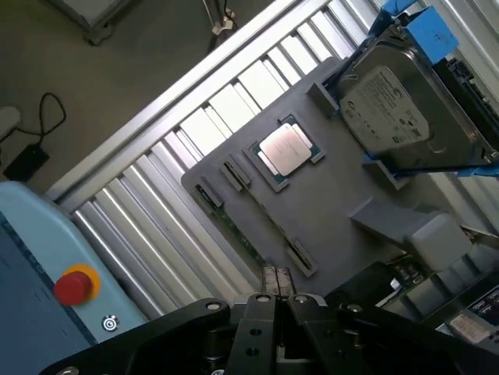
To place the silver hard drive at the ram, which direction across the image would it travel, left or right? left
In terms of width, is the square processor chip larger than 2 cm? yes
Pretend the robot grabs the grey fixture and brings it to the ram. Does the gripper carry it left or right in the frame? left
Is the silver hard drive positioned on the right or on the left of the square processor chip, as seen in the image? right
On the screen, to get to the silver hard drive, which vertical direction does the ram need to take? up
